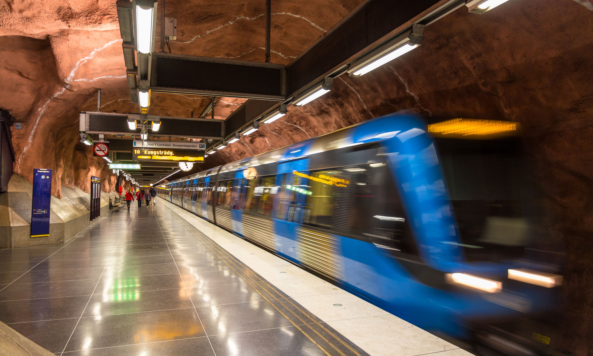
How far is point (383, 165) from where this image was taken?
4344mm

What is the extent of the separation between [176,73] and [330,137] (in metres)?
2.69

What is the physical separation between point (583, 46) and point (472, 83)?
5.55 feet

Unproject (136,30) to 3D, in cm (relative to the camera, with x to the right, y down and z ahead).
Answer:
(-168, -155, 372)

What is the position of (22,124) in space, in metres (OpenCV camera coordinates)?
(-7.51, -1.46, 9.70)

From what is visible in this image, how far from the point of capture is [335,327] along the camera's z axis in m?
3.86

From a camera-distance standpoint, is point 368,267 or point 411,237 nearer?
point 411,237

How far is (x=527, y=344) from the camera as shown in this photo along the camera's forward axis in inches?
139

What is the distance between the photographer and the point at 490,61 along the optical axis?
528cm

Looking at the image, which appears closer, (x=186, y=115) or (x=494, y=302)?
(x=494, y=302)

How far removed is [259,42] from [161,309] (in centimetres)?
551

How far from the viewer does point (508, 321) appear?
131 inches

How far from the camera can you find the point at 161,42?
5871 mm

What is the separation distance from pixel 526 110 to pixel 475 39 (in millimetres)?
1315

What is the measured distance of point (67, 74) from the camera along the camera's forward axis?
8383mm

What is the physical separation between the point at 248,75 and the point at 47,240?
315 inches

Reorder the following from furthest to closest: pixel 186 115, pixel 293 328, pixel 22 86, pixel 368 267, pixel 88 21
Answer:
pixel 186 115
pixel 22 86
pixel 88 21
pixel 368 267
pixel 293 328

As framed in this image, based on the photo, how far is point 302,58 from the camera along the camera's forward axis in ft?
19.8

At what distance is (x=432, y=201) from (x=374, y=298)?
160cm

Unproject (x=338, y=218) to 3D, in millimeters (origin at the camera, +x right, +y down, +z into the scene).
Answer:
(635, 613, 5402)

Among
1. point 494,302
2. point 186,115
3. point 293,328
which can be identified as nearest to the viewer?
point 494,302

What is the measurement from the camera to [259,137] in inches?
645

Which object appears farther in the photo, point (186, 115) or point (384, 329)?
point (186, 115)
